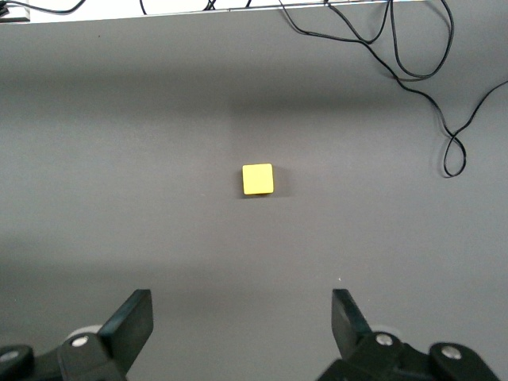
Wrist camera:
> how wide would u say the block is
around 0.050 metres
> Work out how far the block is from the camera's viewpoint.
around 0.525 metres
